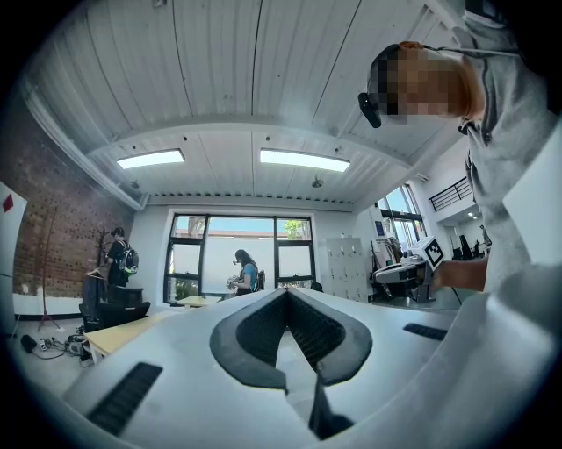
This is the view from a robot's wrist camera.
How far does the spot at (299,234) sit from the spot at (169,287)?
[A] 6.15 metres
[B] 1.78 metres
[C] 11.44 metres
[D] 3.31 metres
D
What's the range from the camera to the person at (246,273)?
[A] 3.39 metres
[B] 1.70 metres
B
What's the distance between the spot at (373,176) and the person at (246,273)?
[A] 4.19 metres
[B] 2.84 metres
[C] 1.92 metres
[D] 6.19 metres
B
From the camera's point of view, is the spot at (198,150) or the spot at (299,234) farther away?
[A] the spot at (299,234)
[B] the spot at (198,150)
A
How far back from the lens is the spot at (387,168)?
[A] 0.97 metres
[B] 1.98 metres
B
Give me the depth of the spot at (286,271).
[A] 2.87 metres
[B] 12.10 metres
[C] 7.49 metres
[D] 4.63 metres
A
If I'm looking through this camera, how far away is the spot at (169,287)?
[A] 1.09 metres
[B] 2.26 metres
B
